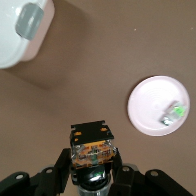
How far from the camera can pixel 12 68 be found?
475 mm

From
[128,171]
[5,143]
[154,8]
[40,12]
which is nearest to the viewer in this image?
[128,171]

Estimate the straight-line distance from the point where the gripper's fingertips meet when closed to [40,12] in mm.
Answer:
289

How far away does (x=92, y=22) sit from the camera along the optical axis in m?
0.455

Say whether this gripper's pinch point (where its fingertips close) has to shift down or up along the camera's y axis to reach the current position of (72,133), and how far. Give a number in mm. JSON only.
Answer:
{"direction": "up", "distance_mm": 30}

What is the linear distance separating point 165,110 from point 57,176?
441 millimetres

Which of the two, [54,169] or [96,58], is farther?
[96,58]

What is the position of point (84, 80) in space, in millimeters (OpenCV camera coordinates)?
(-41, -52, 479)

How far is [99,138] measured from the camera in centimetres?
12.7

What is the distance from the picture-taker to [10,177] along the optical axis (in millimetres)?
108

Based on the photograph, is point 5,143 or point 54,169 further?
point 5,143

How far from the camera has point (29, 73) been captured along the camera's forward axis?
476 millimetres

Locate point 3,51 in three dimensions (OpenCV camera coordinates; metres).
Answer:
(-0.189, -0.093, 0.318)

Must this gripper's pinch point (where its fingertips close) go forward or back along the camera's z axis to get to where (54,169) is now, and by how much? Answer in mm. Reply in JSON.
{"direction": "back", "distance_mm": 47}

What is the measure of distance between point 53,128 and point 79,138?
1.303ft

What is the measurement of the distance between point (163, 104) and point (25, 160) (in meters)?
0.478

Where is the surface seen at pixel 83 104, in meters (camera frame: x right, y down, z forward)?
(-0.046, 0.020, 0.489)

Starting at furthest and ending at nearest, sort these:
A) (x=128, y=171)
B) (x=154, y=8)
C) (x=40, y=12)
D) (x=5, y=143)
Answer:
(x=5, y=143) → (x=154, y=8) → (x=40, y=12) → (x=128, y=171)

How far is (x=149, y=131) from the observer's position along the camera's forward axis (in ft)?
1.602

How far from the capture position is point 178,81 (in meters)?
0.462

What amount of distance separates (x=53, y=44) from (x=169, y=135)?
45.6cm

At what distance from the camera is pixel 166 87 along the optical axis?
0.473 meters

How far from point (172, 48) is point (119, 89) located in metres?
0.197

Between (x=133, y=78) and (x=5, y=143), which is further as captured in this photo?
(x=5, y=143)

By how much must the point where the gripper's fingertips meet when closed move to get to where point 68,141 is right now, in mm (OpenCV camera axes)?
(-87, 77, 342)

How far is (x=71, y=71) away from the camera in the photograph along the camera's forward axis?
47.5 cm

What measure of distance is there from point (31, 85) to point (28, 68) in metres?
0.050
